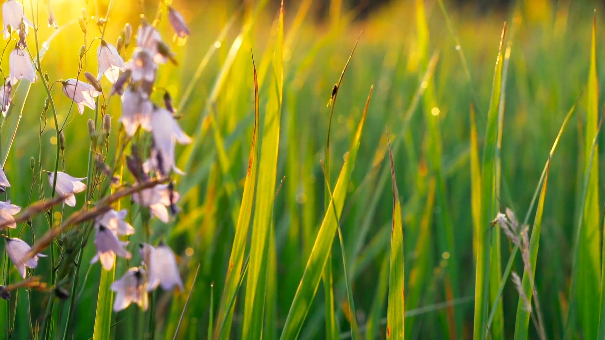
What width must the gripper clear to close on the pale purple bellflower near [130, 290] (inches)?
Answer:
0.6 in
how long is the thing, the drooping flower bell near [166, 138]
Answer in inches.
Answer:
0.8 in
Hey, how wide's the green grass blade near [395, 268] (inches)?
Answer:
0.2 in
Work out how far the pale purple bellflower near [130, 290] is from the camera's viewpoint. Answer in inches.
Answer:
9.3 in
